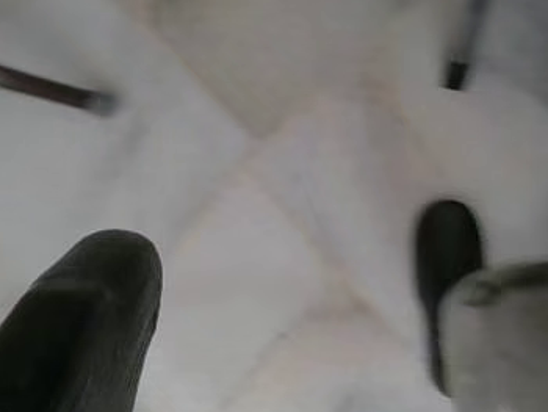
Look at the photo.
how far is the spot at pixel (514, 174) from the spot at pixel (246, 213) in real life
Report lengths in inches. Somewhere around 10.4 in.
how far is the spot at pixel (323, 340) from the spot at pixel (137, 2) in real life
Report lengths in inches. Somewhere around 15.3 in.
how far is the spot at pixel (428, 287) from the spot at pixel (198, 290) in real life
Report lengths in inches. Somewhere around 9.1 in.
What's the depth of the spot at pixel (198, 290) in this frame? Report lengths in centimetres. Approximately 65.6 cm.
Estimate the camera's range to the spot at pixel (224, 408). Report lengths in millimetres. Roughly 663 mm.
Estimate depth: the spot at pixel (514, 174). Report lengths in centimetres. 59.9 cm from the camera.
